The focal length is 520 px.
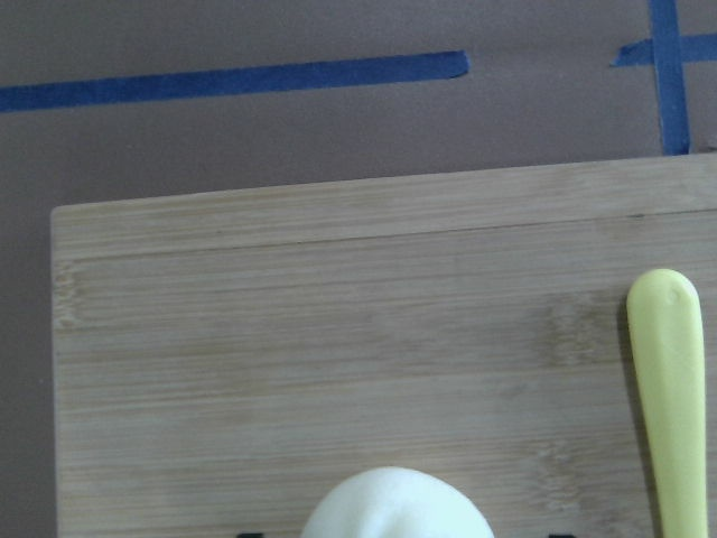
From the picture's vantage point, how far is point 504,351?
165 mm

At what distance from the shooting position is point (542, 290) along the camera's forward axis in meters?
0.17

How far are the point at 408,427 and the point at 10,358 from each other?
0.14 m

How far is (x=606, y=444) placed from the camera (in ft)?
0.53

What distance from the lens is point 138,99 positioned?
193 mm

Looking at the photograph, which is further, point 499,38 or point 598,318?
point 499,38

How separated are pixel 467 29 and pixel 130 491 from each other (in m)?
0.20

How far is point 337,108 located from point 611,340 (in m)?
0.12

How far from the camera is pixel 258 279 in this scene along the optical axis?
170 mm

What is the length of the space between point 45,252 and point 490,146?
0.545 feet

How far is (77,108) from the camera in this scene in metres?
0.19

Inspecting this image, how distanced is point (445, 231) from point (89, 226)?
11.9 centimetres

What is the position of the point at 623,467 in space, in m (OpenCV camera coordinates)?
(0.082, 0.062, 0.160)

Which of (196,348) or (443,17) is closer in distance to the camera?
(196,348)

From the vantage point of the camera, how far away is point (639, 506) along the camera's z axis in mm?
159

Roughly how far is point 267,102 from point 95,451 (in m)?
0.13

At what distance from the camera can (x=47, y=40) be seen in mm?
196

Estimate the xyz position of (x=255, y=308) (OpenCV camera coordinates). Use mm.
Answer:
(-34, 14, 169)

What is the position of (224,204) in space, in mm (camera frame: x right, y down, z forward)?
(-45, -21, 173)

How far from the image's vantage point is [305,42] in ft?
0.63
